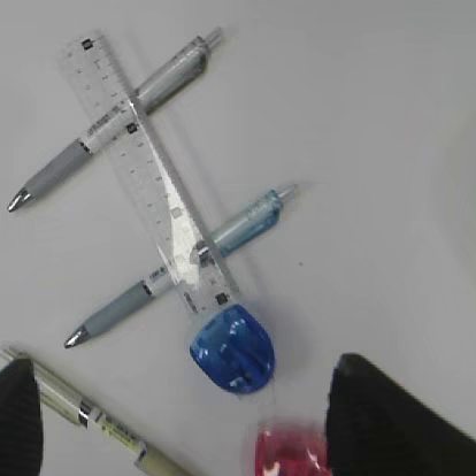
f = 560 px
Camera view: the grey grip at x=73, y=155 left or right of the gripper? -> left
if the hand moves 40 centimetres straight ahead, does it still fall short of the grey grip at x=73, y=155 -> no
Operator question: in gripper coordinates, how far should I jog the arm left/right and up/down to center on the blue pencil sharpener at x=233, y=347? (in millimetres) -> 29 millimetres right; 88 millimetres down
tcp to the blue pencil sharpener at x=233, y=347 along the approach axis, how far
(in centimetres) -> about 14 centimetres
